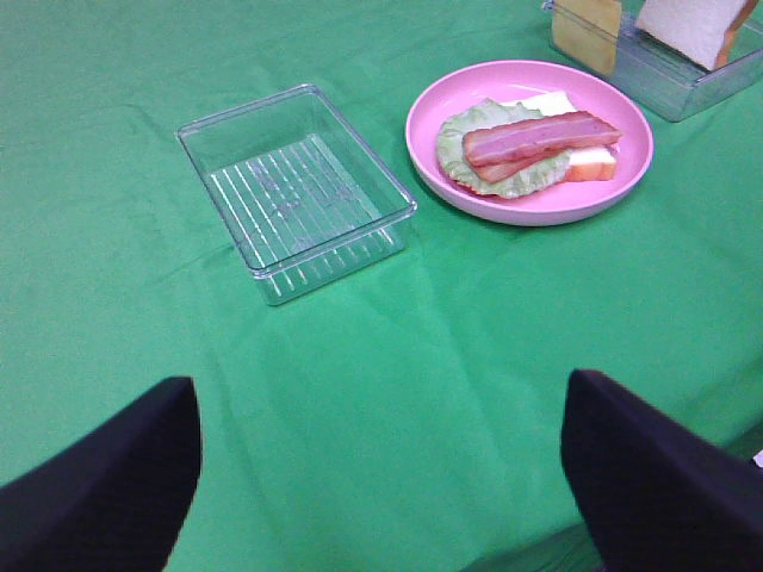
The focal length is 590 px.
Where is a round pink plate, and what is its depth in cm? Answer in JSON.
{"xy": [504, 80], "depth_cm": 58.4}
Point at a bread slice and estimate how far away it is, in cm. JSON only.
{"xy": [700, 29], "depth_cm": 59.9}
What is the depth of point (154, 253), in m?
0.478
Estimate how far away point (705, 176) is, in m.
0.510
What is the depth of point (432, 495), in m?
0.346
